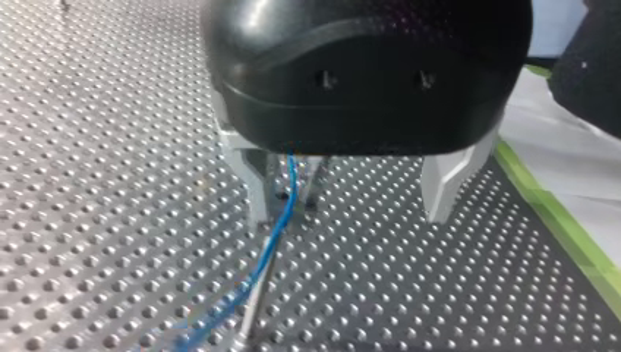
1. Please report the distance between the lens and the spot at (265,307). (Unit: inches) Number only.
12.2
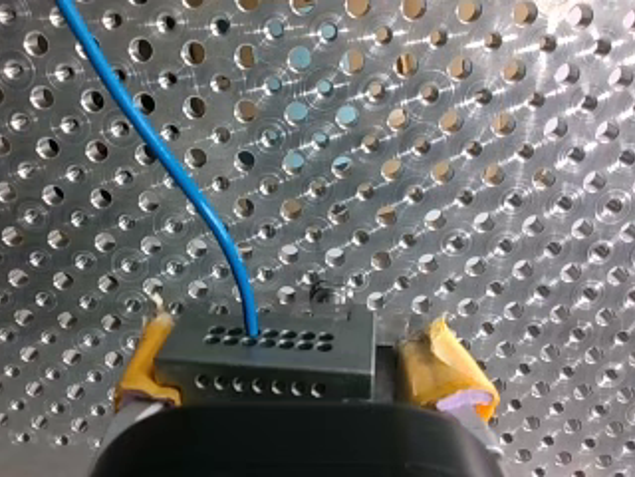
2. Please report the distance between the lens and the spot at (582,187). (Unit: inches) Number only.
9.8
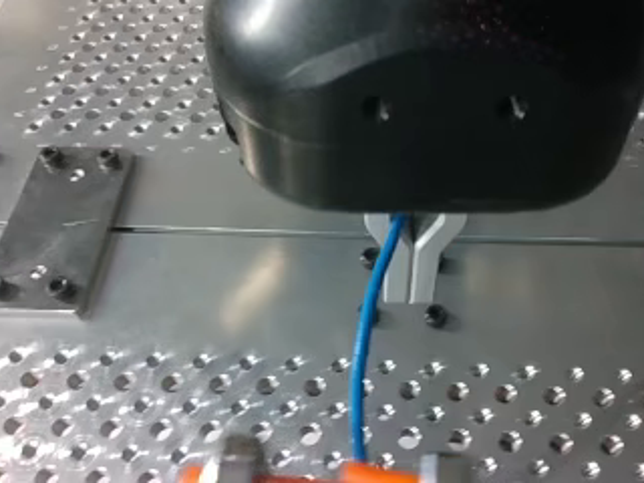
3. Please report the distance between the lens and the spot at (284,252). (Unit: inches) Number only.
11.7
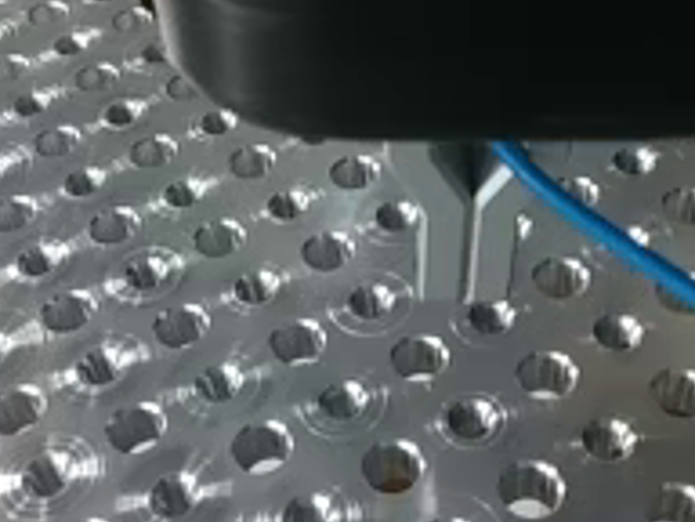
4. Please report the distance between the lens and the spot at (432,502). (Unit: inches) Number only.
6.2
